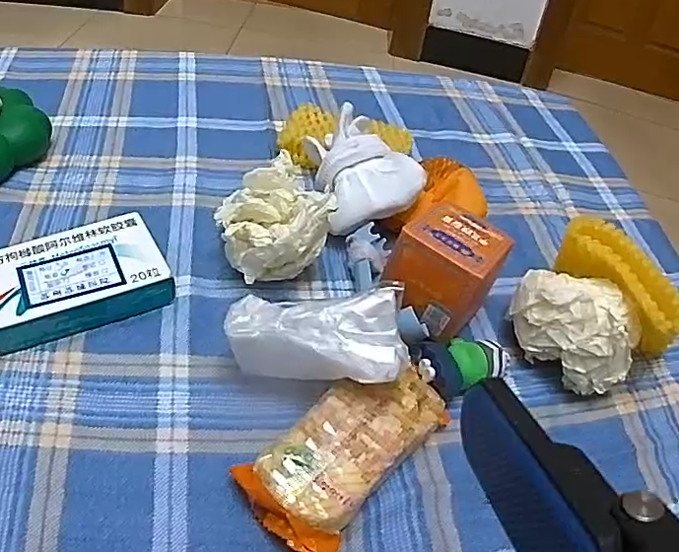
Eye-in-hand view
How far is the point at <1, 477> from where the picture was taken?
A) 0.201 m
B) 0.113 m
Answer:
A
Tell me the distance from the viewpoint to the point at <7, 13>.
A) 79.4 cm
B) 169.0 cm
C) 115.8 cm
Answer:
B
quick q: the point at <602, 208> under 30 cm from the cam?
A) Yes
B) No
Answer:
B
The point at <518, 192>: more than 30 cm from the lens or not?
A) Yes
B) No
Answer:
A
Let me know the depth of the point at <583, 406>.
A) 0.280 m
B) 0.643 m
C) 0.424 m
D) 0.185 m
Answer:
A
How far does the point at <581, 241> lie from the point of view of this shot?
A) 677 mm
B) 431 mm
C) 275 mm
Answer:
C
